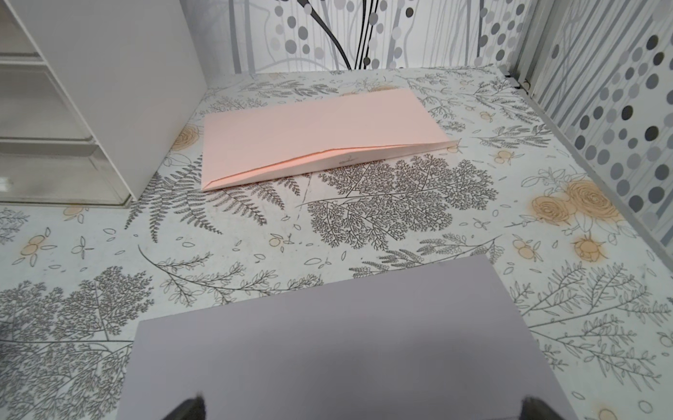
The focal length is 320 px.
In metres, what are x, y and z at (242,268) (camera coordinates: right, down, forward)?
(-0.060, 0.036, 0.216)

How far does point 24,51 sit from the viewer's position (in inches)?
7.39

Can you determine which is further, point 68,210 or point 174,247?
point 68,210

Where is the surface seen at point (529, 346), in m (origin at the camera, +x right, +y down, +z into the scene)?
(0.109, 0.072, 0.171)

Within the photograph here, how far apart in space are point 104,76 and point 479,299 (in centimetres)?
27.6

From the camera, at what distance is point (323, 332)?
0.183 meters

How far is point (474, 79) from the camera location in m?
0.382

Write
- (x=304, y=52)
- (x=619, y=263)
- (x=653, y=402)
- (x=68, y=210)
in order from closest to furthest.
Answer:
(x=653, y=402), (x=619, y=263), (x=68, y=210), (x=304, y=52)

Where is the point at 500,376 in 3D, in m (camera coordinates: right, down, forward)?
(0.087, 0.083, 0.160)

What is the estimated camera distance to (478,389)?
15.7 cm

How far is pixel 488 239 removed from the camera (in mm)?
224

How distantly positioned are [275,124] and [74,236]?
177 mm

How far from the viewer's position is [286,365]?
0.171 m

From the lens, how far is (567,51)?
377mm

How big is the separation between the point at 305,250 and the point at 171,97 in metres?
0.193

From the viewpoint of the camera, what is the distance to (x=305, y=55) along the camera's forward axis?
1.394ft

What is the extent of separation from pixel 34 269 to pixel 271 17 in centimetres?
32.5

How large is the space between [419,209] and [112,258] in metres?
0.215

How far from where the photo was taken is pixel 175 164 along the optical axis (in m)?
0.289

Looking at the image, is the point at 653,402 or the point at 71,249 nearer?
the point at 653,402

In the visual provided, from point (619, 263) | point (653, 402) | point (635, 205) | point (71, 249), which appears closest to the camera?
point (653, 402)

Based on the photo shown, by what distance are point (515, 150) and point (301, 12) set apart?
0.282 metres

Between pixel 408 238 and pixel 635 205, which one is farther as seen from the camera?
pixel 635 205
